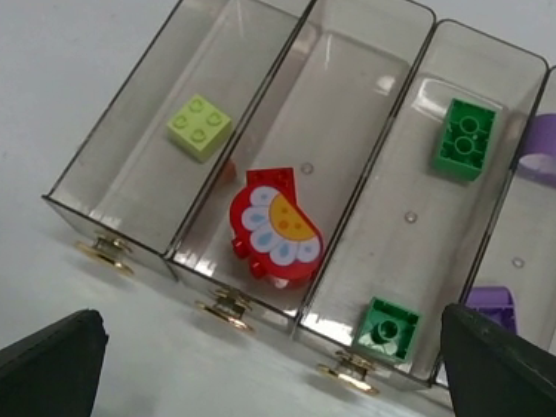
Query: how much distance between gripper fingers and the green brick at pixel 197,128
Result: 10.6 inches.
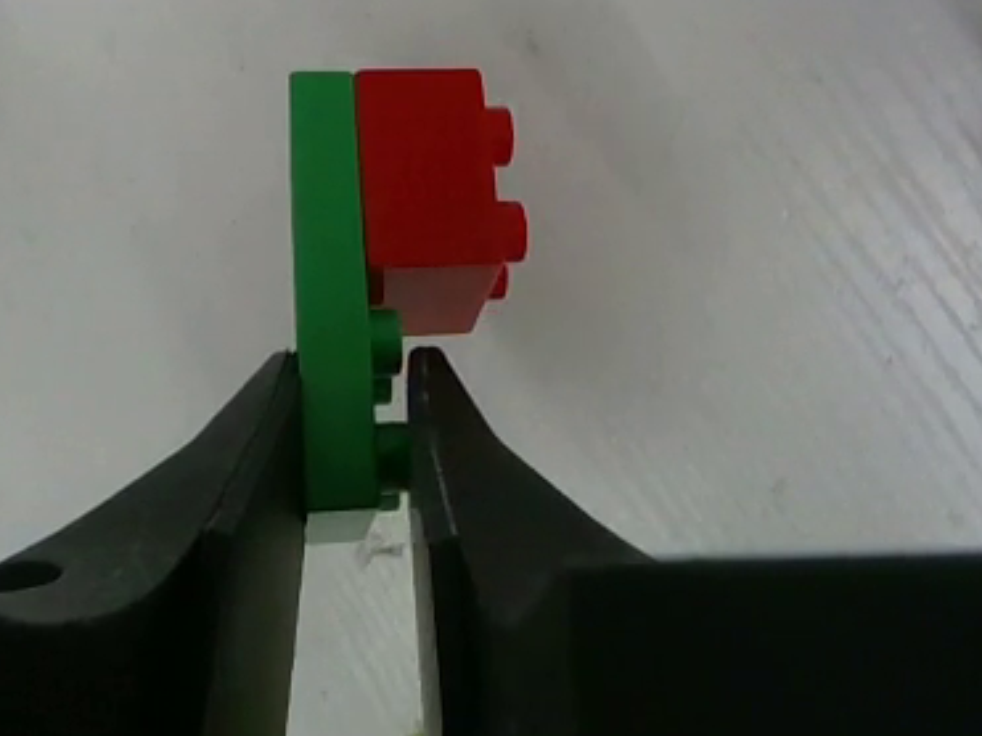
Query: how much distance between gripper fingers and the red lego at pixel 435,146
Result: 1.3 inches.
